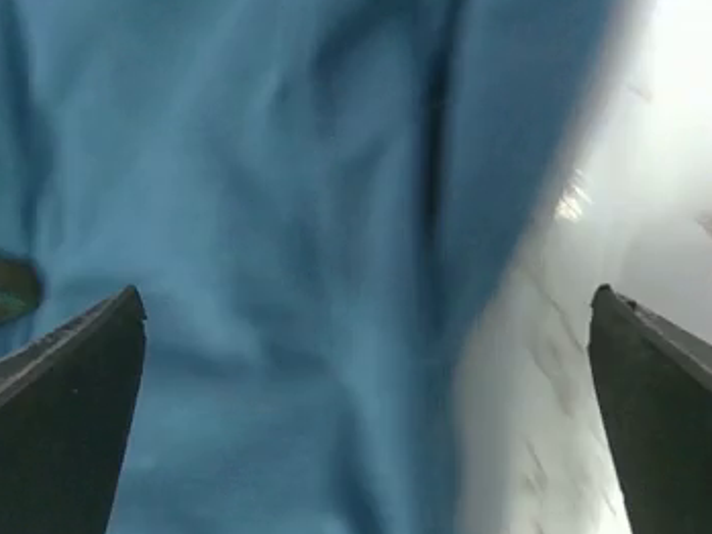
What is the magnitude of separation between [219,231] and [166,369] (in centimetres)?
4.1

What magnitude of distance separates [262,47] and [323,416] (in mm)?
82

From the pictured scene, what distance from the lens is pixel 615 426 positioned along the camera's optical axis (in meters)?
0.139

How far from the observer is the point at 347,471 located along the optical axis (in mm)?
175

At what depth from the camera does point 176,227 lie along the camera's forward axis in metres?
0.195

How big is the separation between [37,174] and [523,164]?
0.139m

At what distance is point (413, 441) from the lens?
0.165 metres

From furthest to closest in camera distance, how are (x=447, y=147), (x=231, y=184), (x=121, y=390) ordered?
(x=231, y=184), (x=447, y=147), (x=121, y=390)

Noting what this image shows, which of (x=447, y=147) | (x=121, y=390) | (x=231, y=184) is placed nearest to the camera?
(x=121, y=390)

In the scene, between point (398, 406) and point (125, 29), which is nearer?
point (398, 406)

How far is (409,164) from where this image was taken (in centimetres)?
16.2

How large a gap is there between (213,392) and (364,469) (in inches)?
1.72

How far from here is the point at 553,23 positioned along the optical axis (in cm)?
14.7

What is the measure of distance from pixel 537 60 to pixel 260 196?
6.8 centimetres

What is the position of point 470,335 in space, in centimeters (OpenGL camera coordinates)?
(2.5, -1.4, -17.3)

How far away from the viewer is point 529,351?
0.543 feet

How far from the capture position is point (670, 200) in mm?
144

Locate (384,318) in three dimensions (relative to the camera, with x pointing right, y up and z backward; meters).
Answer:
(0.006, -0.011, -0.167)

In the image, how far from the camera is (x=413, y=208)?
0.164 metres

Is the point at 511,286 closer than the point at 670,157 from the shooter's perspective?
No

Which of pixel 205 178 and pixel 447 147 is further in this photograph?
pixel 205 178

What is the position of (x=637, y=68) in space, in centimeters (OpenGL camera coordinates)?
(5.2, 3.7, -14.3)
